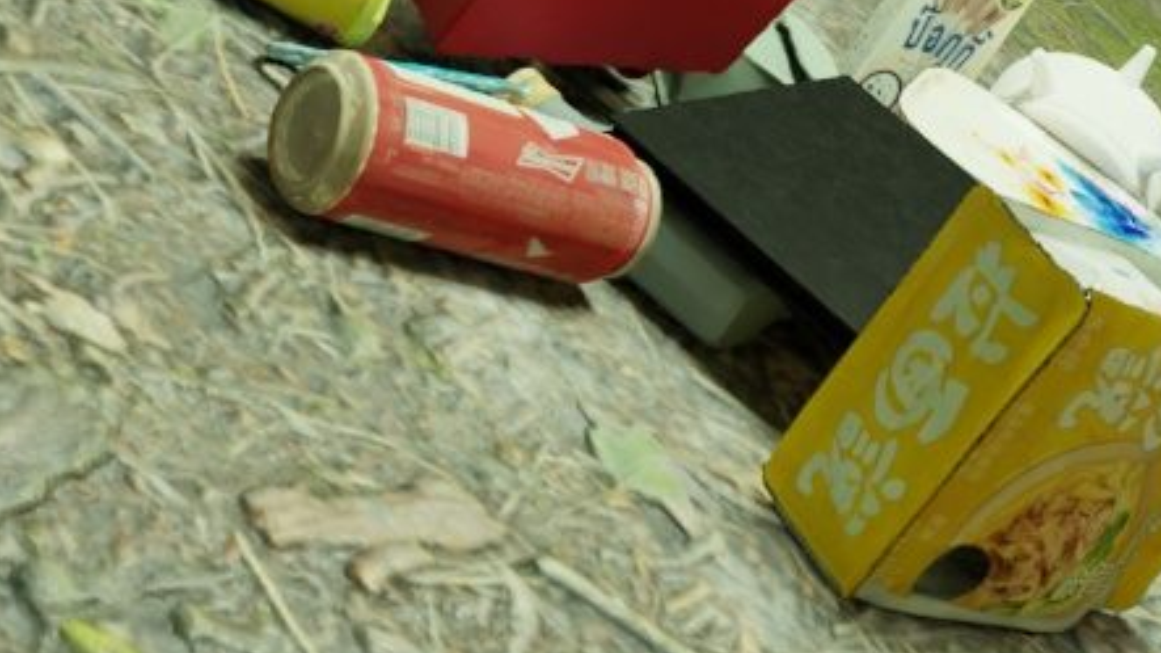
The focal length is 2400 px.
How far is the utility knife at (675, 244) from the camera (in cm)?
116.8
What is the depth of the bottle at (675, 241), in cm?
111.1
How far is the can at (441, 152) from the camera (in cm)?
99.6
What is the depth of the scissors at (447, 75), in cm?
105.4
